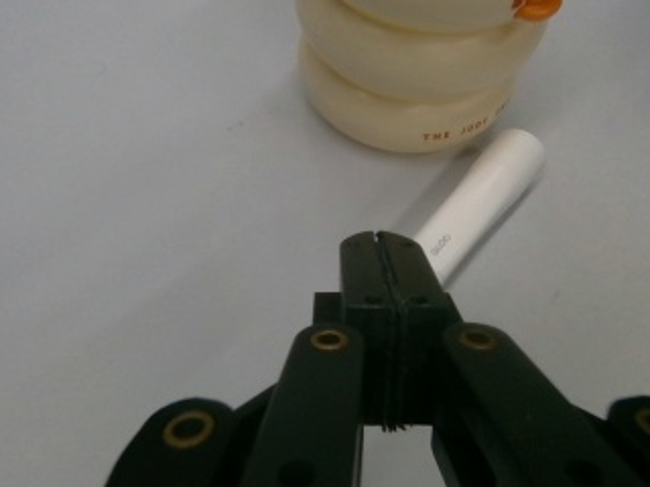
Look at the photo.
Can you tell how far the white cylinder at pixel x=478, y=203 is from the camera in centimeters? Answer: 17.2 cm.
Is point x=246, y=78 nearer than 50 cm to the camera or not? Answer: Yes.
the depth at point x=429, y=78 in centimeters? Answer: 15.9 cm.
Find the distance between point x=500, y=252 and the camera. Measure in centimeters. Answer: 18.7 cm.
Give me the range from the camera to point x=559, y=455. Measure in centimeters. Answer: 5.1 cm.
